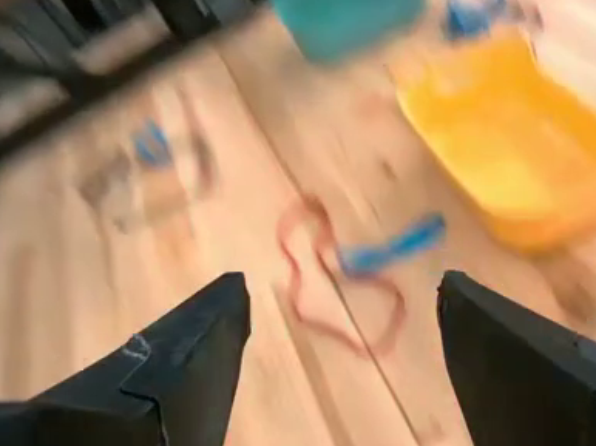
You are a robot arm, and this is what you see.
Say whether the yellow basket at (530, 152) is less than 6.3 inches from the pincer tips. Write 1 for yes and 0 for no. 0
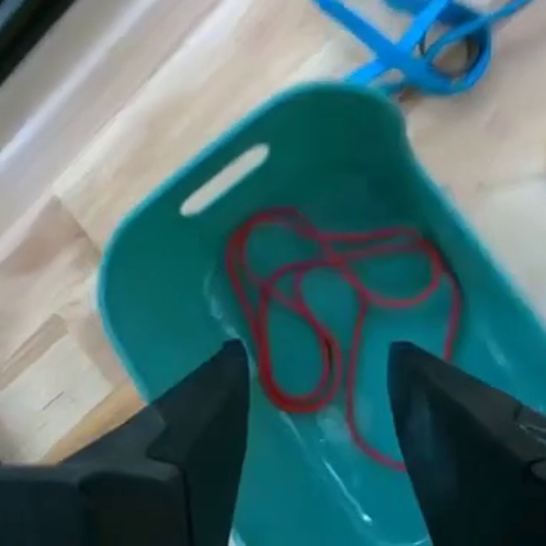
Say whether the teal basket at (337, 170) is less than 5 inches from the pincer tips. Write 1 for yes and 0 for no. 1
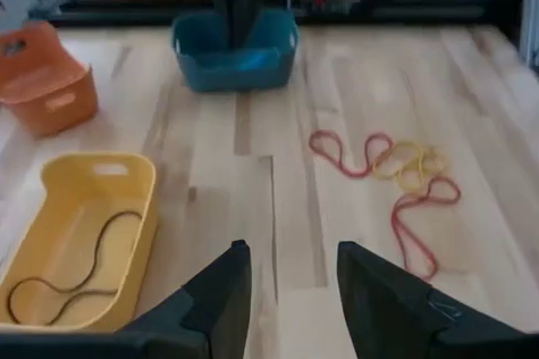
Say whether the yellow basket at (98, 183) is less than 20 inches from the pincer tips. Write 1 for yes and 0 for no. 1
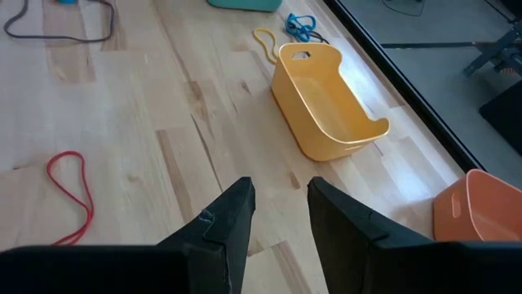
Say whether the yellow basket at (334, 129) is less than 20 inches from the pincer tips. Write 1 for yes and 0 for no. 1
